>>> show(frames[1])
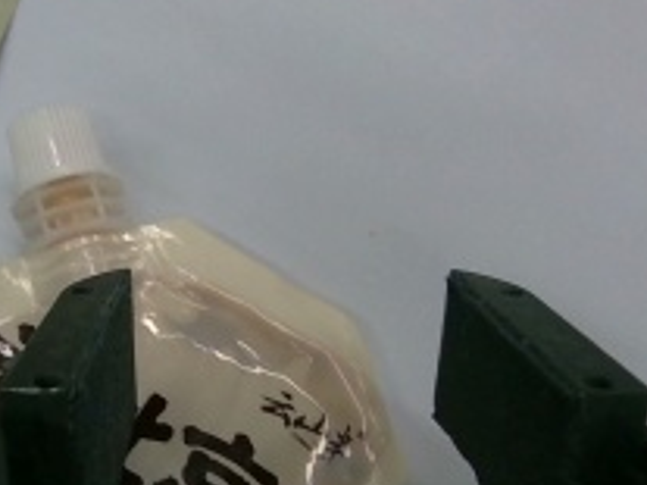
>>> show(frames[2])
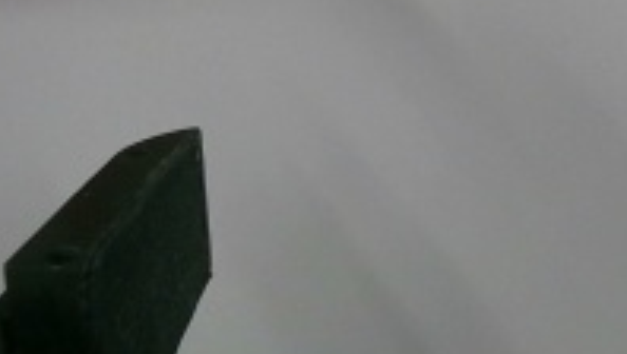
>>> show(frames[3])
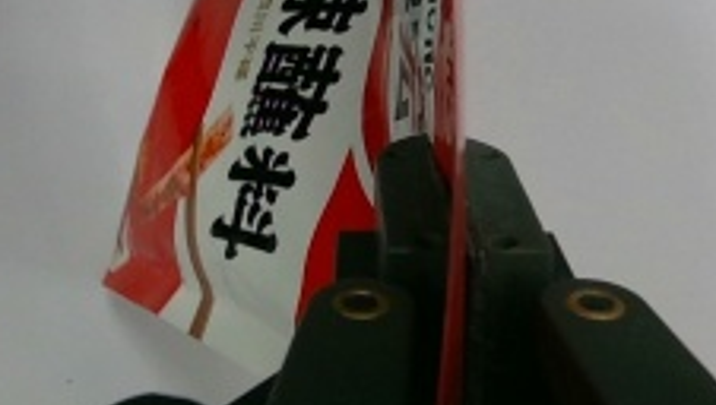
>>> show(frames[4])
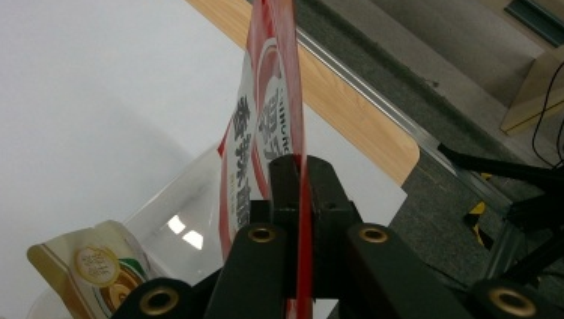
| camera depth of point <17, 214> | 279 mm. |
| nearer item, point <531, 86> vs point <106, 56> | Point <106, 56>. |
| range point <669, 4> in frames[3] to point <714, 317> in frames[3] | 130 mm. |
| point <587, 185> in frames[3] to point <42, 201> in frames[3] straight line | 201 mm. |
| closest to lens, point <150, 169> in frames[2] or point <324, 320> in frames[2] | Point <150, 169> in frames[2]. |
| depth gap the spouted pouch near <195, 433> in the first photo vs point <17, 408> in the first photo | 50 mm. |
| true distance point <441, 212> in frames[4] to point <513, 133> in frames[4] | 488 mm. |
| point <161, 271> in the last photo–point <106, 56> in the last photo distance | 249 mm. |
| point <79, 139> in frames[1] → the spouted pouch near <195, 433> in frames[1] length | 68 mm. |
